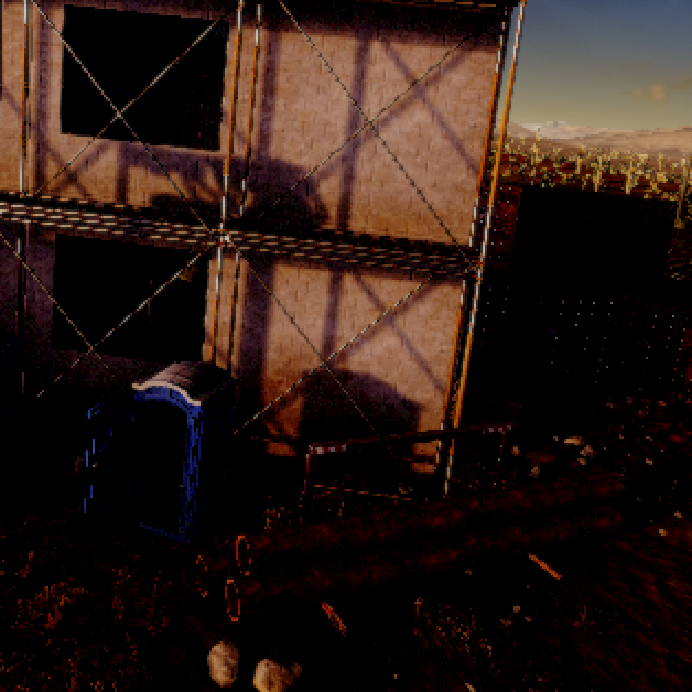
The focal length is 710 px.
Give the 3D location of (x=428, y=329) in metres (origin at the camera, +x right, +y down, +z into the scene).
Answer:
(1.46, -0.35, 12.80)

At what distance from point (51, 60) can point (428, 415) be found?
9257 mm

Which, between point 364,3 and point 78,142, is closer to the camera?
point 364,3

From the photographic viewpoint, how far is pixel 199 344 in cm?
1788

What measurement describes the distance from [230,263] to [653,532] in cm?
866

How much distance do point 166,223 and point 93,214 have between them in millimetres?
1164

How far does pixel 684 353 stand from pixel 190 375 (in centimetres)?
1487

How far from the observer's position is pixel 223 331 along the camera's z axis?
511 inches

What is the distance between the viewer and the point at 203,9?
11402 millimetres

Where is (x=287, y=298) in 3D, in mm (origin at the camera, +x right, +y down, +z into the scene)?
(-1085, -907, 12760)

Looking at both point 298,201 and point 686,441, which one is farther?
point 686,441

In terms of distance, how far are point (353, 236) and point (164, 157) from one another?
3648 mm

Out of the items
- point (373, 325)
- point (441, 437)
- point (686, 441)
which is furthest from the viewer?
point (686, 441)

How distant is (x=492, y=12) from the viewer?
442 inches

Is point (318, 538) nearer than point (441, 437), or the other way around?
point (318, 538)

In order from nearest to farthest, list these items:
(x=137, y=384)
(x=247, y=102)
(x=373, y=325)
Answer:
1. (x=137, y=384)
2. (x=247, y=102)
3. (x=373, y=325)

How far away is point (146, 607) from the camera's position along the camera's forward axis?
9.12 m

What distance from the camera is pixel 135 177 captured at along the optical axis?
483 inches

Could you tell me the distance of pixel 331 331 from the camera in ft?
42.3

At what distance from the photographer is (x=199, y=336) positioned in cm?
1860

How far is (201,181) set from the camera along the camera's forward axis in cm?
1223

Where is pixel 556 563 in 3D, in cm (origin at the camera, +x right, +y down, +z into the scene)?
(321, 327, 1136)

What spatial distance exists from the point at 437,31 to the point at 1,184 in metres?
8.21
